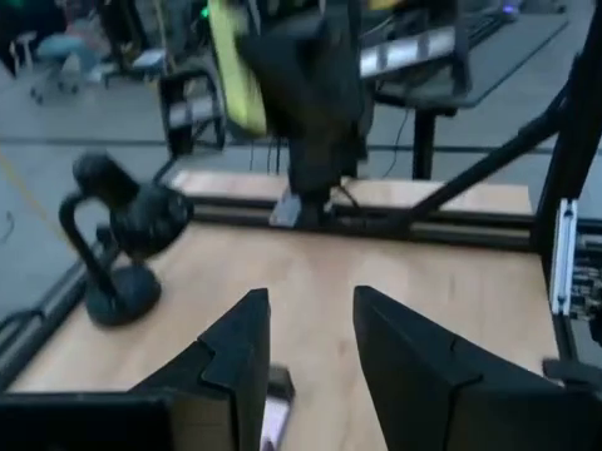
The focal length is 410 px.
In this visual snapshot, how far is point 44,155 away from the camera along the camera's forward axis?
322.7 centimetres

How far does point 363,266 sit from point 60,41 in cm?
464.4

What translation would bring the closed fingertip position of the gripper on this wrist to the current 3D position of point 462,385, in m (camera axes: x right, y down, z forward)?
(0.021, 0.003, -0.050)

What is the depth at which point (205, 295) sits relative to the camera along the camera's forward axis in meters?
0.668

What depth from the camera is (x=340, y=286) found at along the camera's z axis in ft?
2.124

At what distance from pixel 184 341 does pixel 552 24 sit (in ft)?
4.419

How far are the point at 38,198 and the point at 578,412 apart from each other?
3251 mm

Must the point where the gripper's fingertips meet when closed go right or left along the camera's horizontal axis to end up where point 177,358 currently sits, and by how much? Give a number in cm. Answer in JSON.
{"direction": "left", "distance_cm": 2.2}

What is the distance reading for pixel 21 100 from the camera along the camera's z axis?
4433 millimetres

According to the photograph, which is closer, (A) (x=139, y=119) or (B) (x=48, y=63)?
(A) (x=139, y=119)

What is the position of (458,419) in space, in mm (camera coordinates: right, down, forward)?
(22, 28, 59)

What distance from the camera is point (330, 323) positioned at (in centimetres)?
59.4

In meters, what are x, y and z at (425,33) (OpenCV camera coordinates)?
(0.065, -0.101, 0.220)

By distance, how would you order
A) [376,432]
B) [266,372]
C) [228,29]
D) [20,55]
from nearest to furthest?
[266,372]
[228,29]
[376,432]
[20,55]

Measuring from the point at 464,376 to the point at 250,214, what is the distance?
75.4cm

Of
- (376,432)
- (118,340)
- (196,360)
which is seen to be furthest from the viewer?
(118,340)

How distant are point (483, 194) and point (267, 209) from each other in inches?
15.87

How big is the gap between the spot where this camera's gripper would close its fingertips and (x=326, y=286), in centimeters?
54.7

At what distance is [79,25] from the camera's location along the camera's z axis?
414.9 centimetres

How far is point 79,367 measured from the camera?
22.99 inches

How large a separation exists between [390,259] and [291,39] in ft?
1.718

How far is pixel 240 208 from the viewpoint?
32.63 inches

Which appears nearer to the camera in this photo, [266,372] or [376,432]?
[266,372]

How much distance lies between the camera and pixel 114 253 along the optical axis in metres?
0.754

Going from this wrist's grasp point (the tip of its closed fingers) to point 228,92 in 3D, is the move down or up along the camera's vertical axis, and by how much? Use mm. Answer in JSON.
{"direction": "up", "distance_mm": 79}

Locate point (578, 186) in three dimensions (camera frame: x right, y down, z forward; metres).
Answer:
(0.364, -0.052, 0.559)
